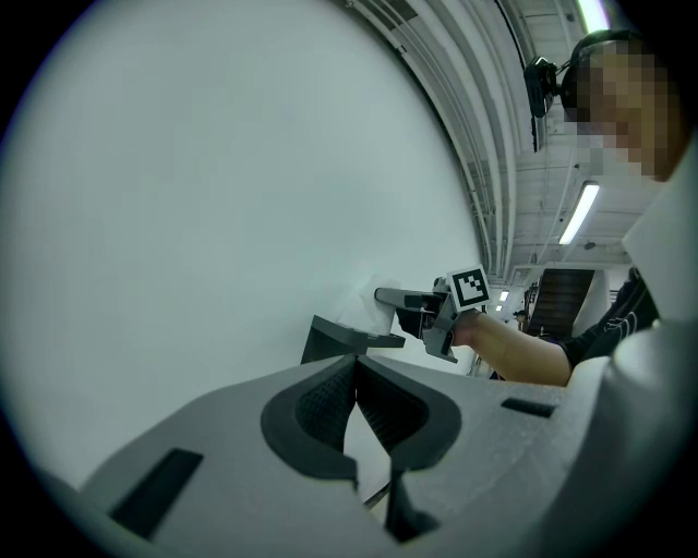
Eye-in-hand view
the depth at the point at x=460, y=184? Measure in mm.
The camera is 1259 mm from the point at x=460, y=184.
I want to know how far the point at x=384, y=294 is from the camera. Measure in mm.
Close to 267 mm.
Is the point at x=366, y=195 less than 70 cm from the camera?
Yes
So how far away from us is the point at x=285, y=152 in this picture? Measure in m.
That's 0.218 m.
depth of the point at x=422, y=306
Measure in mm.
The depth is 247 mm.
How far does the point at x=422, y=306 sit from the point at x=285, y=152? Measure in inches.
I get 13.2 in.
